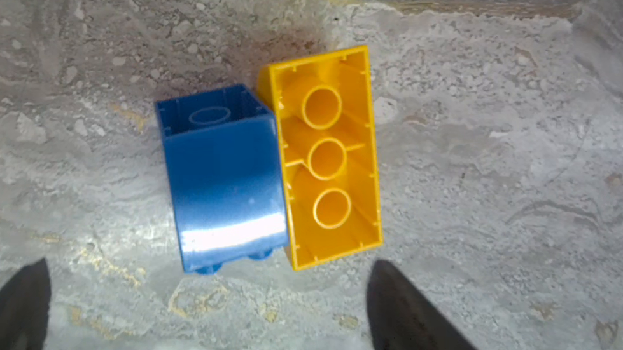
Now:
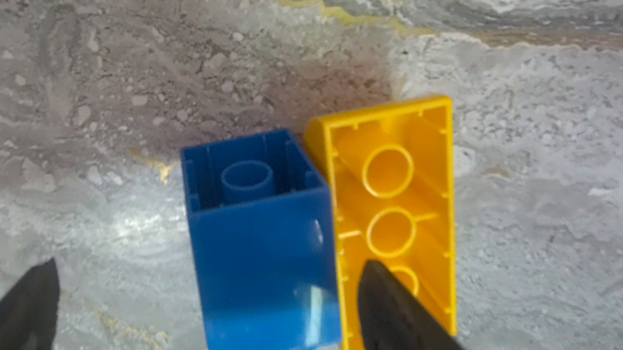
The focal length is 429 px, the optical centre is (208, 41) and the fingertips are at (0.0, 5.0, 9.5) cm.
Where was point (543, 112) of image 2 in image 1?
[449, 67]
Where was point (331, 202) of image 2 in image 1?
[277, 132]
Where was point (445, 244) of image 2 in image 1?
[370, 168]
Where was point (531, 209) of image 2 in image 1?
[444, 151]
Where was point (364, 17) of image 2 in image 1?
out of view
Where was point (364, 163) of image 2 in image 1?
[303, 100]
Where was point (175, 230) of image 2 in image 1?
[151, 175]
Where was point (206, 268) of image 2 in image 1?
[179, 186]
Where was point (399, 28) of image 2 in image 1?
out of view
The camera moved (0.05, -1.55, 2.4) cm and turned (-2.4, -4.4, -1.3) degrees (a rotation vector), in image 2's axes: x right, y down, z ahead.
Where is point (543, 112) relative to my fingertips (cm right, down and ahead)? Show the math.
In image 1: (449, 67)
Lens distortion: small
Corrected for the turn = (449, 67) rotated by (2.4, 4.4, 1.3) degrees = (493, 56)
Shift in y = 56 - 112 = -56 px
Pixels from centre = 56 - 41 = 15 px
Depth = (focal length * move down - pixels from centre * move ahead) / shift = (429 * (-1.55) - 15 * 2.4) / (-56) = (-664.95 - 36) / (-56) = -700.95 / (-56) = 12.5 cm
Right of the camera ≈ 9.8 cm
Down from the camera ≈ 1.9 cm
Offset = (right, down, depth) - fingertips = (9.8, 1.9, 12.5) - (0.0, 5.0, 9.5) = (9.8, -3.1, 3.0) cm
Would the fingertips close on that exact spot? no
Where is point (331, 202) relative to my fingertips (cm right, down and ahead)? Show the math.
In image 1: (277, 132)
Lens distortion: small
Corrected for the turn = (277, 132) rotated by (2.4, 4.4, 1.3) degrees = (309, 117)
Shift in y = 117 - 202 = -85 px
Pixels from centre = 117 - 41 = 76 px
Depth = (focal length * move down - pixels from centre * move ahead) / shift = (429 * (-1.55) - 76 * 2.4) / (-85) = (-664.95 - 182.4) / (-85) = -847.35 / (-85) = 10.0 cm
Right of the camera ≈ 2.9 cm
Down from the camera ≈ 3.5 cm
Offset = (right, down, depth) - fingertips = (2.9, 3.5, 10.0) - (0.0, 5.0, 9.5) = (2.9, -1.5, 0.5) cm
Would the fingertips close on that exact spot? maybe
